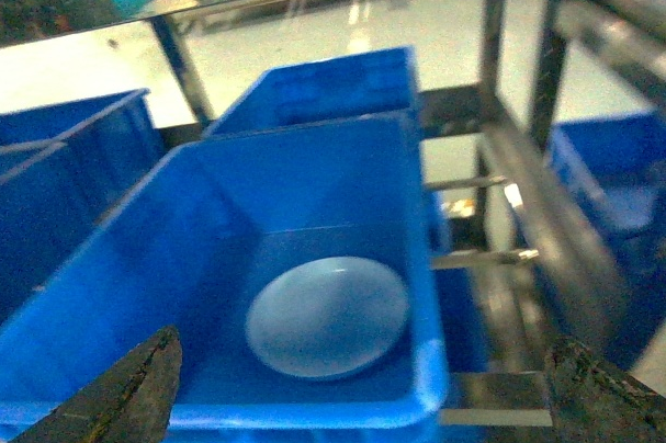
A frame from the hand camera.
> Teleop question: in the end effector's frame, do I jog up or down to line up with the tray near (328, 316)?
down
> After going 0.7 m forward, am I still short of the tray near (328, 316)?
no
